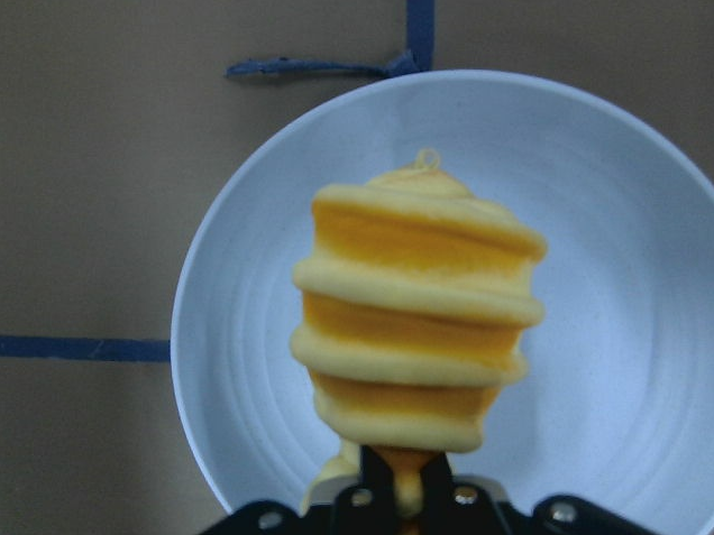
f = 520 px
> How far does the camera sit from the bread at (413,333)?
113 millimeters
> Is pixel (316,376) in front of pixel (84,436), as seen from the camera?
yes
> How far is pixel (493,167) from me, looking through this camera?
186 millimeters
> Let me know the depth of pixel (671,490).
188 millimeters
